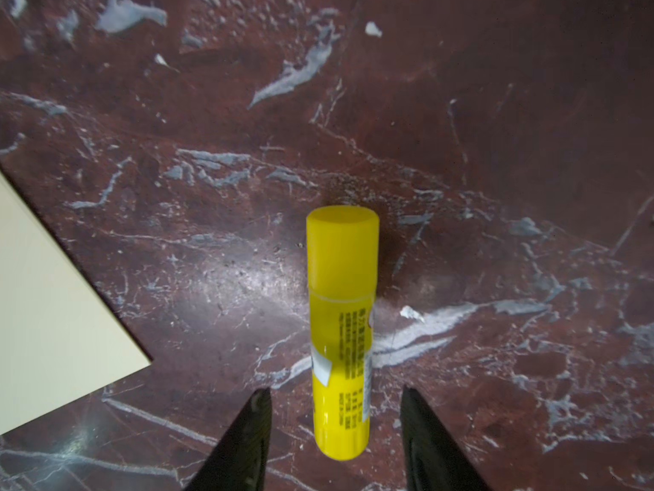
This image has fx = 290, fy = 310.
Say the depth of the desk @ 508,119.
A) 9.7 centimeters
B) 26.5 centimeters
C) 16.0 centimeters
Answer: A
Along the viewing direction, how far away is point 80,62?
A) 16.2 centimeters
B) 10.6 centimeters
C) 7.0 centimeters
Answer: B
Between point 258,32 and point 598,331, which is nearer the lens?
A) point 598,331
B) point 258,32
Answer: B
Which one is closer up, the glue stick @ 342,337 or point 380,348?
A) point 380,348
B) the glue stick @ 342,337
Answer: B
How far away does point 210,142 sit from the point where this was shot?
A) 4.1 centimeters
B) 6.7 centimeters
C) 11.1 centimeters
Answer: C
